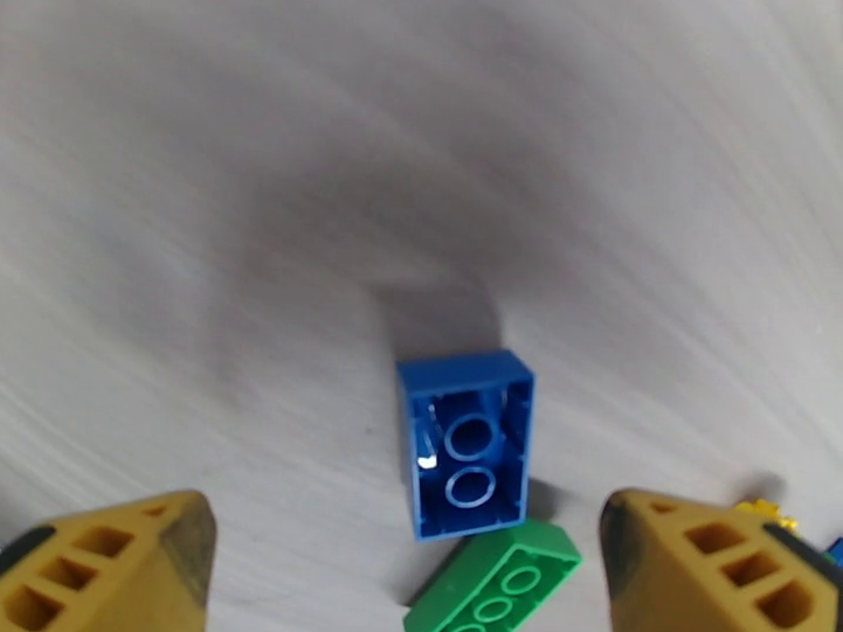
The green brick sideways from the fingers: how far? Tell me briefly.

That's 1.2 inches right.

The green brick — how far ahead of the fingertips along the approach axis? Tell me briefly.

Something like 0.7 inches.

